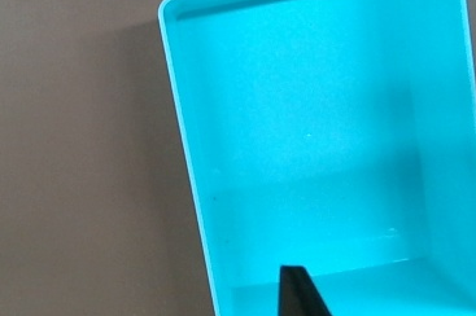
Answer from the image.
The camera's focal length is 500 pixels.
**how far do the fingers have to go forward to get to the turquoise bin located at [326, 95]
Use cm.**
Around 34.7 cm.

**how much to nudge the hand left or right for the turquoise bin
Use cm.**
17.3 cm to the right.

